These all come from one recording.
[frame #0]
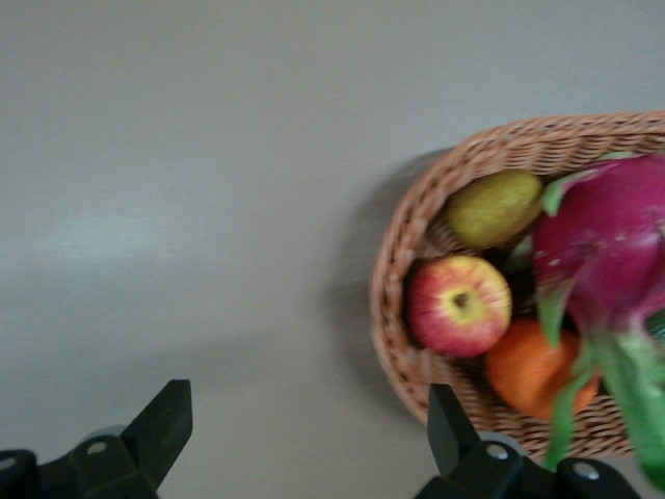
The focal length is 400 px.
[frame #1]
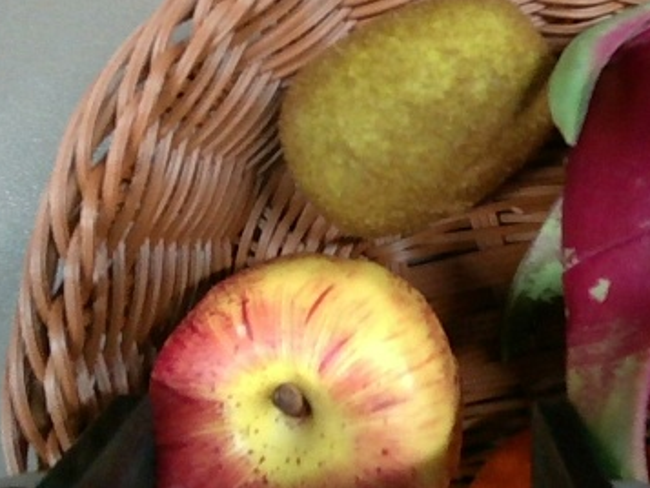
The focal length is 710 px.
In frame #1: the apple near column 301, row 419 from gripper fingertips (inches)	0.9
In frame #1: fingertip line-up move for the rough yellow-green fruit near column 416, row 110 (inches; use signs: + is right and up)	0.6, 3.1
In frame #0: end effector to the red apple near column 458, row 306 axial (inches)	4.2
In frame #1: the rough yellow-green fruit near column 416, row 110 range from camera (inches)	5.9
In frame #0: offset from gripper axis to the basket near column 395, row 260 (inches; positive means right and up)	2.0, 1.9
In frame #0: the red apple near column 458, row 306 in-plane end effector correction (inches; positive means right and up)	3.6, 0.7
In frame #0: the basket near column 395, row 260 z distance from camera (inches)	10.5
